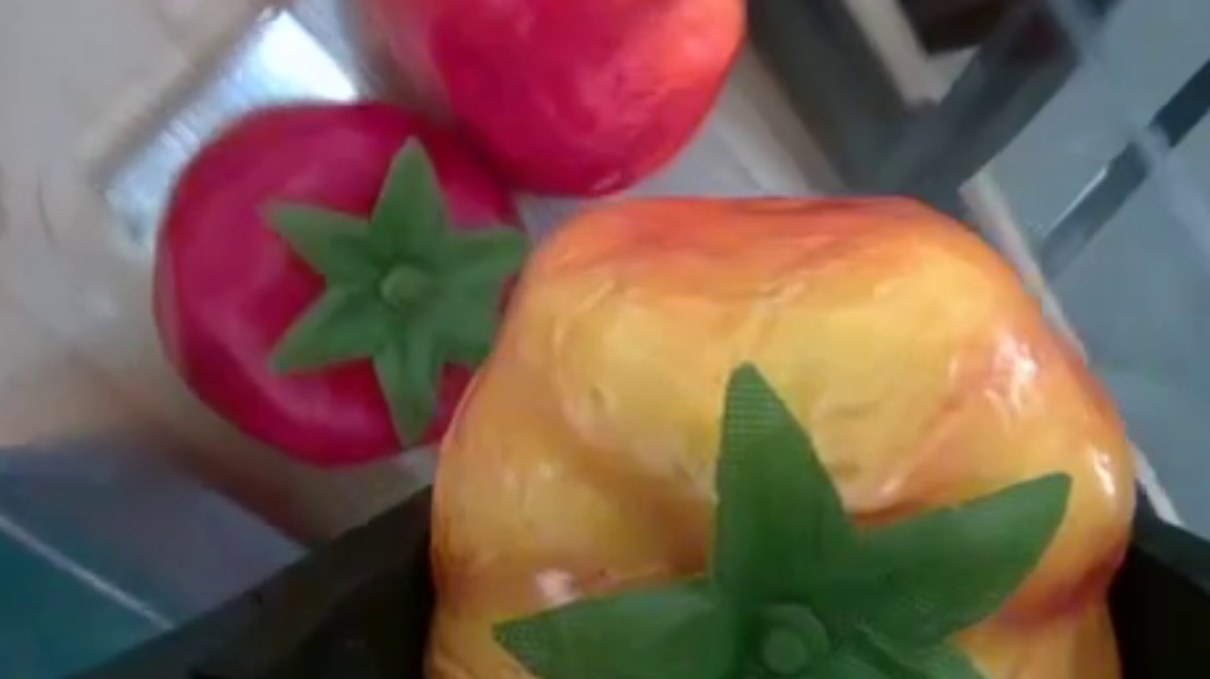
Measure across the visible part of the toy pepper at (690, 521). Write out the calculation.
Actual size ≈ 6.6 cm
Edges: (435, 521), (1127, 521)
Size in pixels = 1127 - 435 = 692 px
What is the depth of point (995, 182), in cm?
23.2
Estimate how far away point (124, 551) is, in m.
0.188
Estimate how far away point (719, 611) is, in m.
0.073
